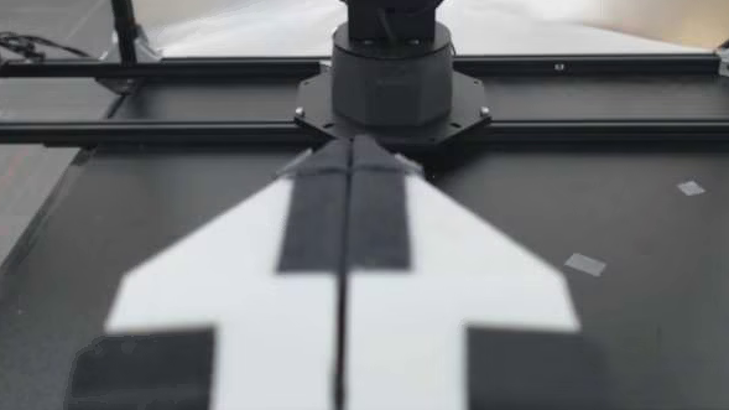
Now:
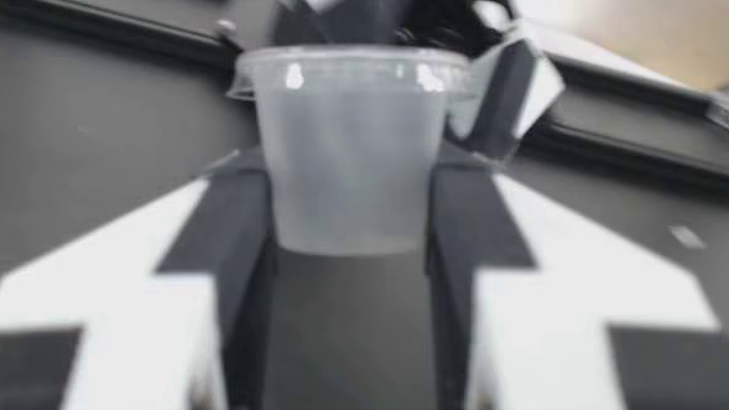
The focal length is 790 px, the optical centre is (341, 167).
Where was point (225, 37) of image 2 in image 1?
[299, 120]
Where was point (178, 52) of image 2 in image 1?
[269, 140]
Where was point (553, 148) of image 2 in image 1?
[570, 139]
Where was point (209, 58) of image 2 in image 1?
[294, 138]
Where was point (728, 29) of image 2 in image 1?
out of view
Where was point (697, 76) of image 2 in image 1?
[709, 34]
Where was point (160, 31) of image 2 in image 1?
[252, 128]
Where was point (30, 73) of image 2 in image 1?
[170, 186]
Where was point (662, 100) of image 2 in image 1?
[674, 69]
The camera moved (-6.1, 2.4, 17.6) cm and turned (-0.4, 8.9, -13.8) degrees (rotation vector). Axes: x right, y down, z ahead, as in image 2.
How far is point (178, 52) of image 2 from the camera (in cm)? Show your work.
In image 1: (269, 140)
Lens distortion: small
With the camera's turn undone = (269, 140) rotated by (0.4, -8.9, 13.8) degrees = (153, 102)
Disparity in y = 102 - 52 = 50 px
Pixels from centre = 102 - 167 = -65 px
Depth = (focal length * move down - pixels from centre * move ahead) / disparity = (790 * 2.4 - (-65) * 17.6) / 50 = (1896 - (-1144)) / 50 = 3040 / 50 = 60.8 cm
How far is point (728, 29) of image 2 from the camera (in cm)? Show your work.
In image 1: out of view, so can't triangulate
Estimated depth ≈ 84.2 cm
